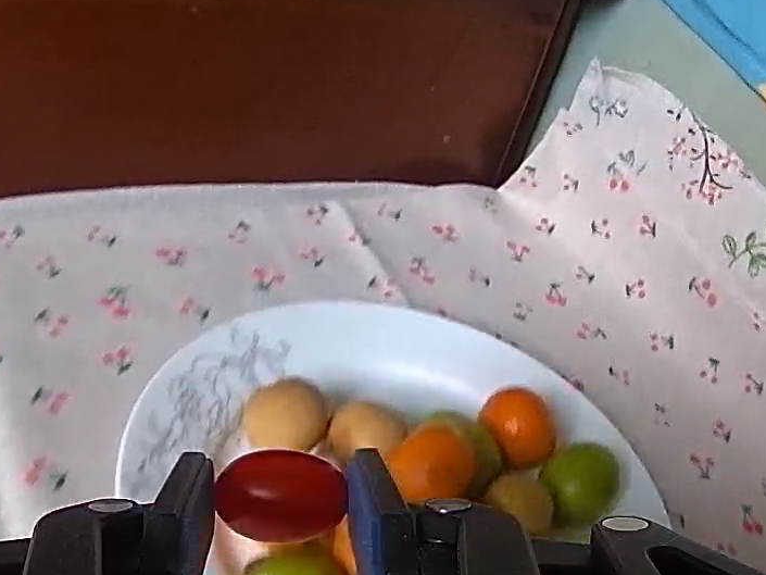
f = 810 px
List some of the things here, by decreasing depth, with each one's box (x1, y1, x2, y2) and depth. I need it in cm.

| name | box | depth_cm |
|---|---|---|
| orange fruit | [478, 387, 556, 470] | 28.8 |
| light brown fruit | [328, 400, 407, 462] | 27.5 |
| green fruit | [539, 443, 621, 527] | 27.4 |
| green fruit | [425, 411, 505, 499] | 27.3 |
| light brown fruit | [242, 378, 329, 451] | 27.3 |
| orange fruit | [385, 424, 476, 503] | 25.0 |

